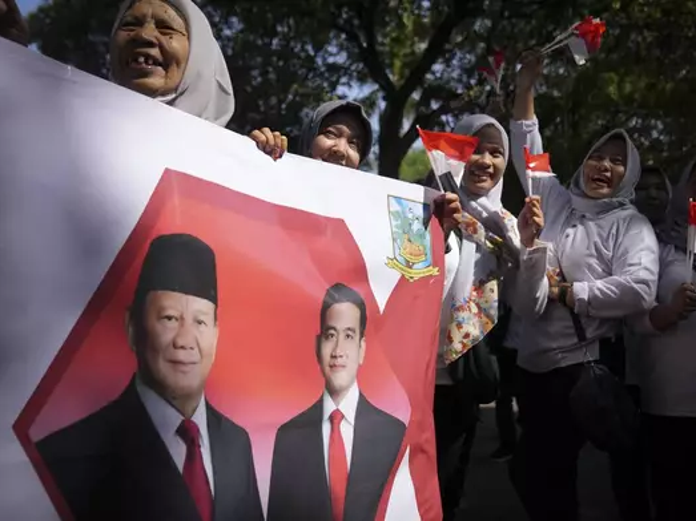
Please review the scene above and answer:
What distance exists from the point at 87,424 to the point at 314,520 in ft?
1.96

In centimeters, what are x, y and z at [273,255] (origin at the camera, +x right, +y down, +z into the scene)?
(-18, -1, 186)

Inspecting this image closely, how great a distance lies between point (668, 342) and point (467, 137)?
103cm

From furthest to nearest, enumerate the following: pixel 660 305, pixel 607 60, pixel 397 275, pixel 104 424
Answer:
pixel 607 60
pixel 660 305
pixel 397 275
pixel 104 424

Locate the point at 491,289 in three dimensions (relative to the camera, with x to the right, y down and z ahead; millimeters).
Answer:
(472, 94, 2532)

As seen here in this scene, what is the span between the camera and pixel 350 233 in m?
2.07

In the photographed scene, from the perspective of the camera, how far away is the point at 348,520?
1874 millimetres

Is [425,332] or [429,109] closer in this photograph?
[425,332]

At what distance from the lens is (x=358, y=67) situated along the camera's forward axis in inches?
409

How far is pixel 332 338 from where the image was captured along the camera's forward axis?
1955mm

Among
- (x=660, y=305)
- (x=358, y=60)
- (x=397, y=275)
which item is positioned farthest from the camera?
(x=358, y=60)

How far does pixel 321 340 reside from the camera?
1.93m

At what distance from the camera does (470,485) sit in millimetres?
4320

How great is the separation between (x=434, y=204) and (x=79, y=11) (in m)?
6.37

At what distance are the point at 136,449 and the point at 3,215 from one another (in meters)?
0.51

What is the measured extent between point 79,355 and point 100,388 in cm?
8

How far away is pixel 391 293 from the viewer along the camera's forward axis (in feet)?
6.98

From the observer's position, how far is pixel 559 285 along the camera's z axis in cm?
255

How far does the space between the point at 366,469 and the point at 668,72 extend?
21.6ft

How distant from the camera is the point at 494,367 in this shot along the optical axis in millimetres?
2700

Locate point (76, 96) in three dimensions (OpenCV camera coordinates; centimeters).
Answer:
(-55, -33, 160)

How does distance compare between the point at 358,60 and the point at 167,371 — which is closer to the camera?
the point at 167,371
